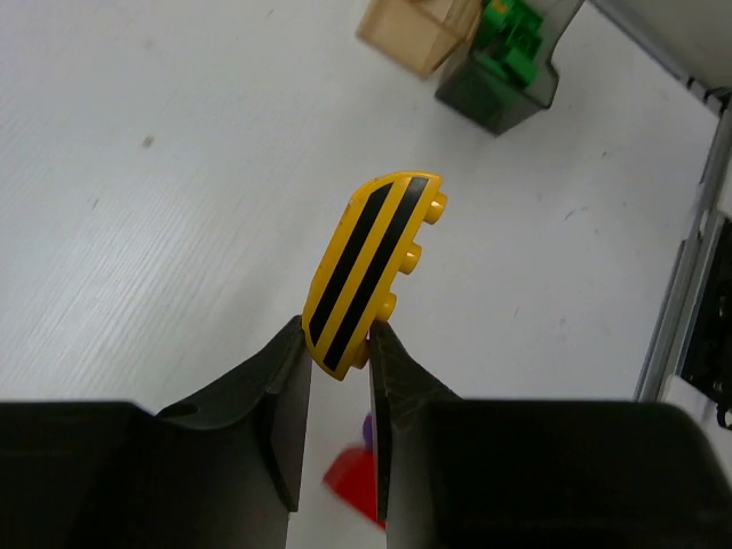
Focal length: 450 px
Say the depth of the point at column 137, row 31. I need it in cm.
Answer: 32.0
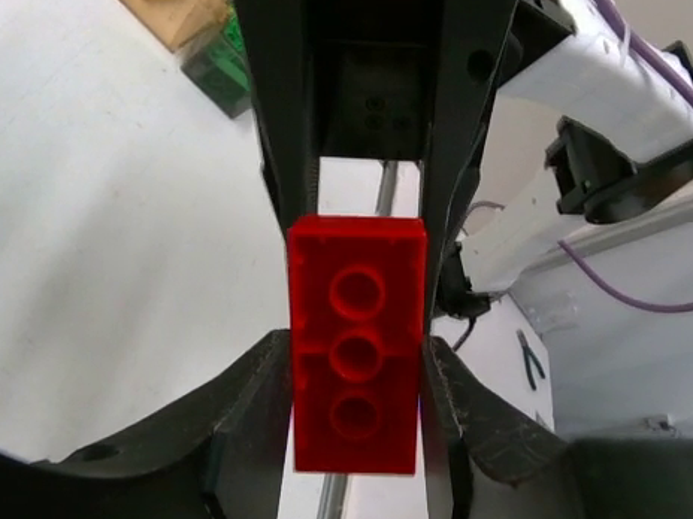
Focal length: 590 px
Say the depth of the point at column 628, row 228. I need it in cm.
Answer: 102.1
